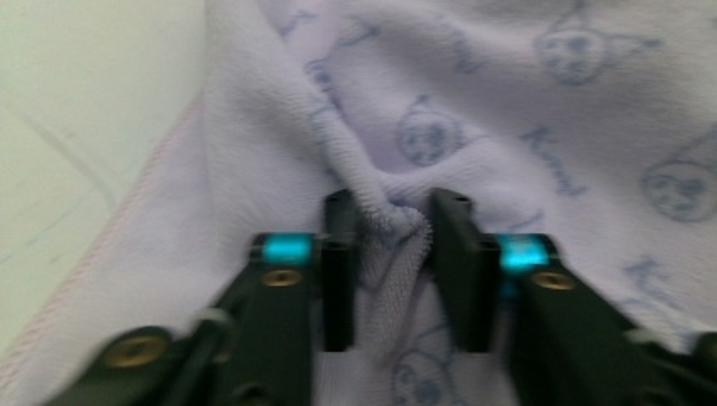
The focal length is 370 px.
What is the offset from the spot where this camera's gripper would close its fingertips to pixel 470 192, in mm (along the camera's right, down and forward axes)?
(22, -11, -12)

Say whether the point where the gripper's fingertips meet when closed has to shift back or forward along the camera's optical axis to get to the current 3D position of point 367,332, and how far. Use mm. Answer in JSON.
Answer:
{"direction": "back", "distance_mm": 28}

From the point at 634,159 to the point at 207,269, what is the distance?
0.382ft

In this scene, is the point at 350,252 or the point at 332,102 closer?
the point at 350,252

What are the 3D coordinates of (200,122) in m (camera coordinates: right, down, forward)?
(-0.061, -0.031, 0.142)

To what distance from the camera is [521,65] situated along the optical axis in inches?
4.17

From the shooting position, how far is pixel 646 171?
98 mm

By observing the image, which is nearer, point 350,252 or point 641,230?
point 350,252

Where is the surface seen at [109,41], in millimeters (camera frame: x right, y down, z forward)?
(-112, -72, 163)

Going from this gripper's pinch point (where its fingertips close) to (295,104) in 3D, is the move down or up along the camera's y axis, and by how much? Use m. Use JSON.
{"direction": "up", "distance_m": 0.036}

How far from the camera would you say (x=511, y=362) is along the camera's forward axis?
74 mm

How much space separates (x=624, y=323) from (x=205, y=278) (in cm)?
8.8

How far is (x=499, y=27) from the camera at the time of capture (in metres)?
0.12

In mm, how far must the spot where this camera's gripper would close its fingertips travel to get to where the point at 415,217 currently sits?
17

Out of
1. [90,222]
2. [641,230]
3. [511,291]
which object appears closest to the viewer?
[511,291]

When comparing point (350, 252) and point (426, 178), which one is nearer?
point (350, 252)

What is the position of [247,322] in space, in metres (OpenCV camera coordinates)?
(-0.018, 0.019, 0.059)

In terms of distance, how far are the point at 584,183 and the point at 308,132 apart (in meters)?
0.08

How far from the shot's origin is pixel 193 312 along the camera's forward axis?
0.278 feet

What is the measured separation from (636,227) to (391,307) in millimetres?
70

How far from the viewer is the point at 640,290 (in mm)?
92

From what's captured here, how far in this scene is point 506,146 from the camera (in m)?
0.11

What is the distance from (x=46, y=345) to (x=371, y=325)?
8.9 centimetres

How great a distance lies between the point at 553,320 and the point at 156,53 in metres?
0.18

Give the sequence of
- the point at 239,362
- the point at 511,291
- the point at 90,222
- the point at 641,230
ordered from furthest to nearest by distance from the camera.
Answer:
the point at 90,222 → the point at 641,230 → the point at 511,291 → the point at 239,362

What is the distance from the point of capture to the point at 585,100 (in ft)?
0.33

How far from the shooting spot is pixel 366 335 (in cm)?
8.5
